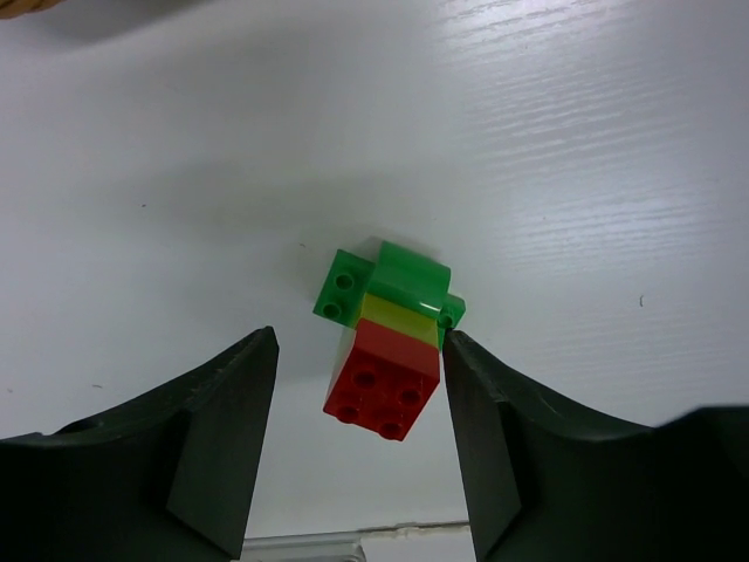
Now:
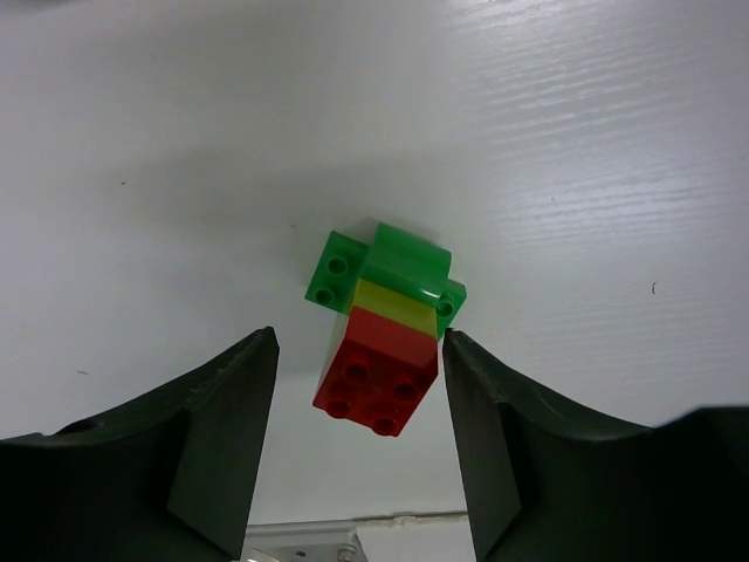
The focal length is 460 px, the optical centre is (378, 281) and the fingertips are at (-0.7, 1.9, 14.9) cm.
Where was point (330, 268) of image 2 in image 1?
[337, 284]
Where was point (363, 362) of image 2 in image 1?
[370, 369]
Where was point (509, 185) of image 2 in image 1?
[503, 205]
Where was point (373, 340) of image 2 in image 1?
[380, 349]
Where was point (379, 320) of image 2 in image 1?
[385, 331]
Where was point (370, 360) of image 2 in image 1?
[377, 368]
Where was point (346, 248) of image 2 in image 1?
[353, 266]
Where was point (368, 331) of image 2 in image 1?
[374, 341]
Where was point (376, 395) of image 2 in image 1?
[382, 400]
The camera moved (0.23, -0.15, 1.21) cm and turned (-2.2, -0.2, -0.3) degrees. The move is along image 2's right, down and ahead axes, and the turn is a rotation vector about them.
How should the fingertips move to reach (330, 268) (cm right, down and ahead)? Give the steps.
Match in image 1: (337, 284)
Lens distortion: small
Corrected for the turn = (337, 284) rotated by (2.2, 0.2, 0.3) degrees = (339, 266)
Parallax in x = 339 − 330 = 9 px, too small to triangulate
Estimated depth ≈ 18.9 cm
Right of the camera = (x − centre x) × depth ÷ focal length = (330 − 378) × 18.9 ÷ 460 = -2.0 cm
Down from the camera = (y − centre y) × depth ÷ focal length = (268 − 281) × 18.9 ÷ 460 = -0.5 cm
From the fingertips = (right, down, depth) − fingertips = (-2.0, -0.5, 18.9) − (-0.7, 1.9, 14.9) = (-1.3, -2.4, 4.0) cm
Between the fingers? no
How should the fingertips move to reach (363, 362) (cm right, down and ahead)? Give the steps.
Match in image 1: (370, 369)
Lens distortion: small, but the shift is too small to rely on once the turn is undone
Estimated depth ≈ 14.1 cm
Right of the camera = (x − centre x) × depth ÷ focal length = (363 − 378) × 14.1 ÷ 460 = -0.5 cm
Down from the camera = (y − centre y) × depth ÷ focal length = (362 − 281) × 14.1 ÷ 460 = 2.5 cm
From the fingertips = (right, down, depth) − fingertips = (-0.5, 2.5, 14.1) − (-0.7, 1.9, 14.9) = (0.2, 0.6, -0.8) cm
Between the fingers? yes
